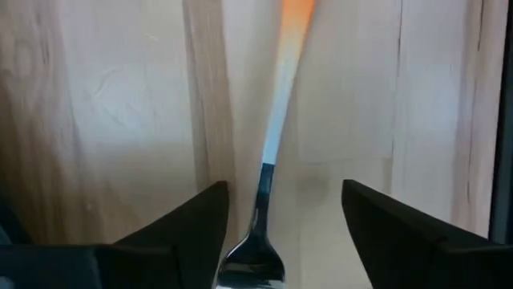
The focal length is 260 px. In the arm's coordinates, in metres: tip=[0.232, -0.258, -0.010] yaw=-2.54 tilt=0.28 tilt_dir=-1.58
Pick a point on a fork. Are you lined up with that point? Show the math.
Fork: at (267, 189)
Going straight down, the gripper lands at: (282, 191)
Offset right in the image ≈ -0.006 m
Offset up in the image ≈ 0.002 m
Image right, in the arm's axes = (cos(yaw), sin(yaw)) = (cos(-2.54), sin(-2.54)) = (-0.824, -0.566)
Image up, in the arm's axes = (-sin(yaw), cos(yaw)) = (0.566, -0.824)
Move = offset right · image right + offset up · image up = -0.006 · (-0.824, -0.566) + 0.002 · (0.566, -0.824) = (0.006, 0.002) m
Goal = tip + move = (0.232, -0.258) + (0.006, 0.002) = (0.238, -0.256) m
Length of the move = √(0.006² + 0.002²) = 0.006 m
Lined up (within 0.02 m)? 0.006 < 0.02, so yes
